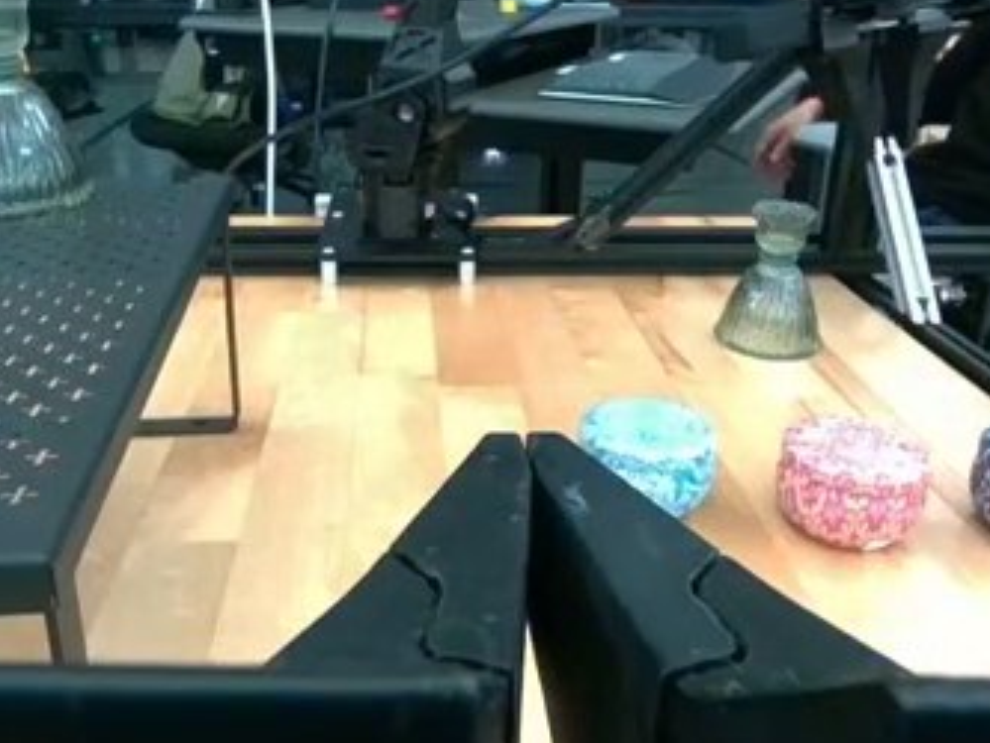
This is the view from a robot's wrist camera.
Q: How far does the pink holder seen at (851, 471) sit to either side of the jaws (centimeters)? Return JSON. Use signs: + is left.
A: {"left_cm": -17.1}
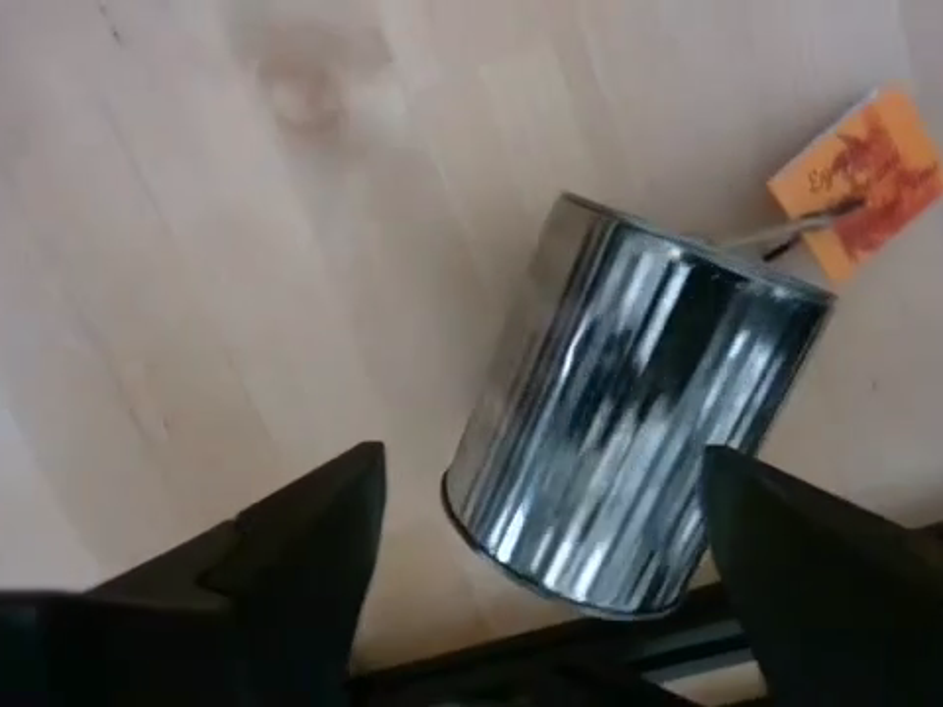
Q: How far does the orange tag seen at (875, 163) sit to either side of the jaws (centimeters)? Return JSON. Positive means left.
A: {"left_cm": -10.6}
